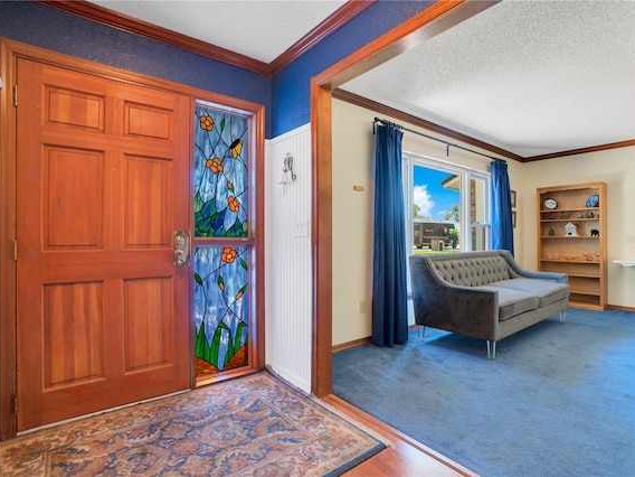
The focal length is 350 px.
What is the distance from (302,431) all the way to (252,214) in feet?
5.20

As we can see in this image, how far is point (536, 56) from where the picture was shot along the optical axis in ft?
9.18

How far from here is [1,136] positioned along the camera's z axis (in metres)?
1.82

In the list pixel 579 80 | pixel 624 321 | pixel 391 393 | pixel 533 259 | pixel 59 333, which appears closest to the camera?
pixel 59 333

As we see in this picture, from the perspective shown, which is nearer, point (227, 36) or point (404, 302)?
point (227, 36)

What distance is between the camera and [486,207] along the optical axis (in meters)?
5.66

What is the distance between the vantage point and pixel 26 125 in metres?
1.89

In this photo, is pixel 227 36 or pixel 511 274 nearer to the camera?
pixel 227 36

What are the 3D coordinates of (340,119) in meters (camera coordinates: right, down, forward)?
(0.23, -1.21, 3.55)

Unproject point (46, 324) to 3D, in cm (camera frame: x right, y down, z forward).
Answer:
(-156, 49, 196)

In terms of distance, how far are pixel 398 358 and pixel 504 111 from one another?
9.85 feet

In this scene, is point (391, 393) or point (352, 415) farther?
point (391, 393)

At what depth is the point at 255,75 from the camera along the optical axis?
109 inches

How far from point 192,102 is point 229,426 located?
6.99ft

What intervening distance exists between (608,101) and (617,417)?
319cm

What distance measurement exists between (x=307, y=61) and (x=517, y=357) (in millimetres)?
3186

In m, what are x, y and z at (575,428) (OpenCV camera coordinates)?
(1.53, 1.12, 2.12)

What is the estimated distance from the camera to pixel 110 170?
7.02ft

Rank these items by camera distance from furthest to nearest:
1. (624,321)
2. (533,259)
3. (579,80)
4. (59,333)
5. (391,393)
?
(533,259)
(624,321)
(579,80)
(391,393)
(59,333)

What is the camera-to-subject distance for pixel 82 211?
2.06 metres

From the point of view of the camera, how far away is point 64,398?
6.59 feet

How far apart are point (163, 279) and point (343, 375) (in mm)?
1598

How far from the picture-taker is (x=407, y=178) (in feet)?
14.2
